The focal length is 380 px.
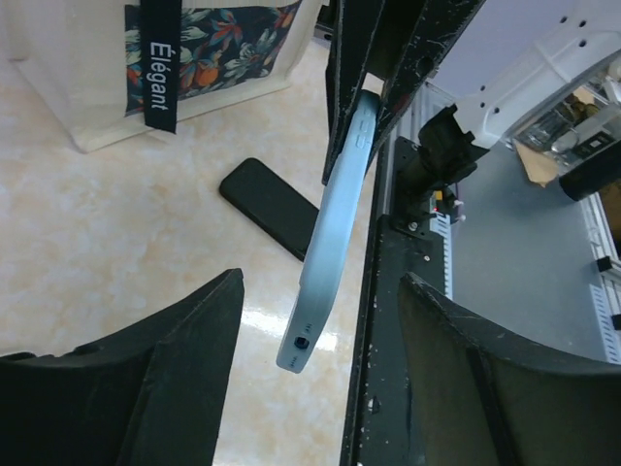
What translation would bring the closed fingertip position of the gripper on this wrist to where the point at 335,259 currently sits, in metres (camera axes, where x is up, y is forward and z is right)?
(0.010, -0.015, 0.006)

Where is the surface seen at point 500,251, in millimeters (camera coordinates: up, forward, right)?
(-32, 655, 321)

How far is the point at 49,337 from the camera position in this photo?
0.330m

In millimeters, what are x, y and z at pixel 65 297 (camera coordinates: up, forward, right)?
(-60, 350, -233)

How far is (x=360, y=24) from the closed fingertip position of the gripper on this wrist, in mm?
118

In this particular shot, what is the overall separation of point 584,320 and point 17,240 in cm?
83.8

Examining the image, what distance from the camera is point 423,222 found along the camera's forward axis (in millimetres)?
594

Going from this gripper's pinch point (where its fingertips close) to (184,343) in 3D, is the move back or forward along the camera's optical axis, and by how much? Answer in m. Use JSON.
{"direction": "back", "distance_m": 0.061}

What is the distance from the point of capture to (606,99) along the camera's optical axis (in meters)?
1.180

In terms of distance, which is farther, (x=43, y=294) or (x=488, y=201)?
(x=488, y=201)

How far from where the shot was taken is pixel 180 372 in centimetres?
8.7

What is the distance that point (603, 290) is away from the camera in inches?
29.09

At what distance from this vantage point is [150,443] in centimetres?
7.3

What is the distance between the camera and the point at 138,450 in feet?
0.234

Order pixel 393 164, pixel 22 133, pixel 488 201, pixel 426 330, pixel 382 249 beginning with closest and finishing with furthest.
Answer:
pixel 426 330, pixel 22 133, pixel 382 249, pixel 393 164, pixel 488 201

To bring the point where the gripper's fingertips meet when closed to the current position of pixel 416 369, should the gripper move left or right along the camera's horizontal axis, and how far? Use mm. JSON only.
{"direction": "right", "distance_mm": 31}

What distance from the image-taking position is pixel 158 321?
0.094 metres

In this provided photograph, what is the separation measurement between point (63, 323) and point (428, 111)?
703 mm

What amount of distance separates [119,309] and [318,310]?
0.995 feet

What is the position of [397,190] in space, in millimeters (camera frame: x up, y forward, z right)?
(68, 600, 129)

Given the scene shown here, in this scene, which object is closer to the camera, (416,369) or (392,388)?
(416,369)

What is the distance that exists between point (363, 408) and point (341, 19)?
391 mm

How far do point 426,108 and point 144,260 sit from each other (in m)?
0.615

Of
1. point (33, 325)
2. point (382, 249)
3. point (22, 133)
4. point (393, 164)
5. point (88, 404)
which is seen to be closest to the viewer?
point (88, 404)

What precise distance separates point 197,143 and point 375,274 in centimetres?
29.4

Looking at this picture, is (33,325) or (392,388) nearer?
(33,325)

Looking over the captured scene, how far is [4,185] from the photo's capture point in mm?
369
